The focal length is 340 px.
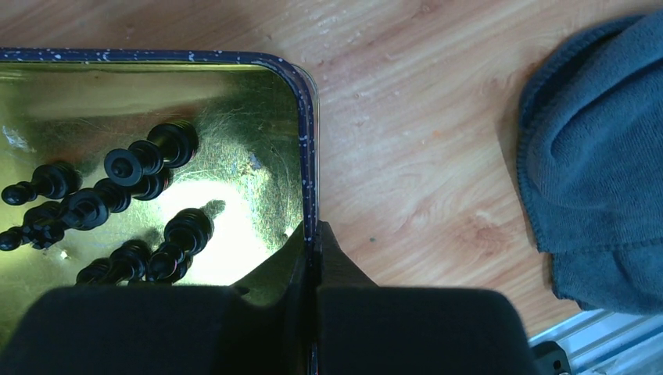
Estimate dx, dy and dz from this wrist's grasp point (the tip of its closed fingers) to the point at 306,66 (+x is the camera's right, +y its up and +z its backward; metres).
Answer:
(-0.005, 0.078, -0.017)

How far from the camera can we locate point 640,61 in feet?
0.53

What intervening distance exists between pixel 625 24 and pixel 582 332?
0.765 feet

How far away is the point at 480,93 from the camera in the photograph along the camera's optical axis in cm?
18.6

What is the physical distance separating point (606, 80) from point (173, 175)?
0.21m

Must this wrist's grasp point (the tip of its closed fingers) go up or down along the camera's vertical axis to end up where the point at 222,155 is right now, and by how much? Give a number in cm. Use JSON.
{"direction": "up", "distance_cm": 3.2}

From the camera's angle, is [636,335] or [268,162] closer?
[268,162]

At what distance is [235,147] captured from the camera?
0.456 feet

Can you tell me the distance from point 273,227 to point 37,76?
4.39 inches

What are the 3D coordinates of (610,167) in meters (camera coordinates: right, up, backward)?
(0.155, 0.010, -0.183)

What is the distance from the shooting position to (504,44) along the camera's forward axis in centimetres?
17.8

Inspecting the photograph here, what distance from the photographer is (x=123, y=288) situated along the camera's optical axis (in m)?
0.03

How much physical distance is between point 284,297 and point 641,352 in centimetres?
38.4

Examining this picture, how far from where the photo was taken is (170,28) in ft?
0.49

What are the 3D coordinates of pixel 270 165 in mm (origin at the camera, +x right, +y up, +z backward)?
(-24, 8, -141)

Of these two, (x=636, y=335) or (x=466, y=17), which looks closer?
(x=466, y=17)

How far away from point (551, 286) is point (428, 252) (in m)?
0.11

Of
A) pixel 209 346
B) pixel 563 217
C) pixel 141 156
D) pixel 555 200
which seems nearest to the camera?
pixel 209 346

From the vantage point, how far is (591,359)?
0.943ft

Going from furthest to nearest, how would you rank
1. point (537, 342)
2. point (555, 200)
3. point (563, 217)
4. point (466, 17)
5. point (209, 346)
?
point (537, 342), point (563, 217), point (555, 200), point (466, 17), point (209, 346)

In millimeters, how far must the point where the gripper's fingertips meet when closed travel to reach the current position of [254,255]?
32

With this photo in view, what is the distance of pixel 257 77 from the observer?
0.13 meters

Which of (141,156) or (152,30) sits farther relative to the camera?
(152,30)

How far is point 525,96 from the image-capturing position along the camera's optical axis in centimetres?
18.4

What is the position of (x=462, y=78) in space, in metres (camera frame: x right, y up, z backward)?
(0.072, 0.058, -0.181)

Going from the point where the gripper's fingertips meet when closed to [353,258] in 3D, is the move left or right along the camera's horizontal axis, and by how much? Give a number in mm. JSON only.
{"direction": "right", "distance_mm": 22}
